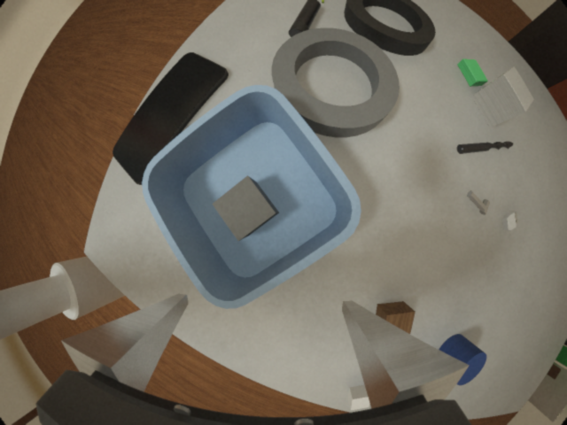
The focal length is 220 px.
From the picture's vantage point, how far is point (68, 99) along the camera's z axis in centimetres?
103.3

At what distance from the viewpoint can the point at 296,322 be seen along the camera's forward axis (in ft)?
0.605

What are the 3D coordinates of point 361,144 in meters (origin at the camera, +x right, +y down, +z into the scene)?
(0.069, -0.061, 0.180)

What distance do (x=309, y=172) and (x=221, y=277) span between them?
0.112 metres

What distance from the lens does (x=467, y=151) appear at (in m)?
0.163

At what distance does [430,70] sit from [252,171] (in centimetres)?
23.5

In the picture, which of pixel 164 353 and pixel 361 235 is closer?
pixel 361 235

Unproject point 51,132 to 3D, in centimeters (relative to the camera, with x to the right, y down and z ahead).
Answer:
(-208.4, -72.1, 104.8)

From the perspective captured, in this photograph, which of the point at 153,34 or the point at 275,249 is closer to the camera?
the point at 275,249

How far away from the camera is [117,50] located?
99.4 centimetres

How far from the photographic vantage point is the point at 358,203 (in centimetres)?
12.4

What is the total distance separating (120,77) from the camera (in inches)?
38.78

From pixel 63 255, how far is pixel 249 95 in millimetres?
1934

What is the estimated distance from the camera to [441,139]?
6.83 inches

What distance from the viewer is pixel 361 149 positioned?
18.0cm

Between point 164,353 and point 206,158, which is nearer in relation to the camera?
point 206,158

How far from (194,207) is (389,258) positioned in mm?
183
